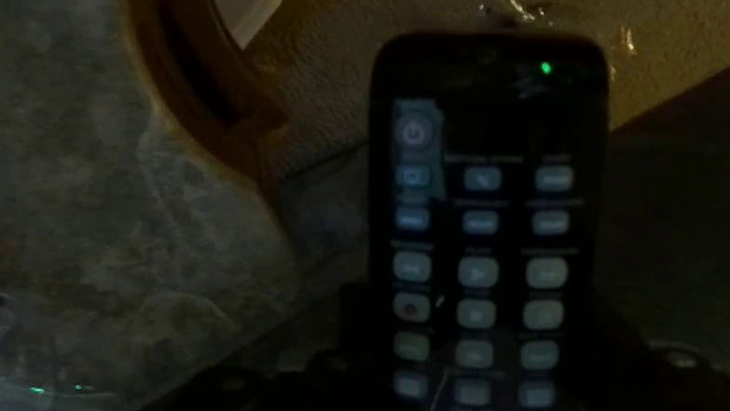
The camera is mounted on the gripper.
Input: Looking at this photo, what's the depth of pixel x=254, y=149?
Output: Approx. 18.2 inches.
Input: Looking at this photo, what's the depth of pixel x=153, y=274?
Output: Approx. 12.5 inches.
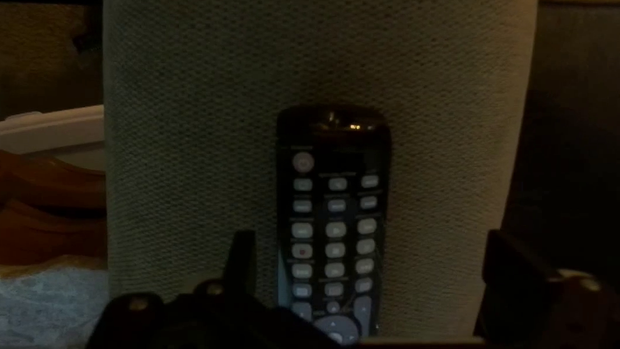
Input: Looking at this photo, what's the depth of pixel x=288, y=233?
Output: Approx. 7.5 inches.
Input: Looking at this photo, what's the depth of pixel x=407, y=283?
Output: Approx. 9.4 inches.
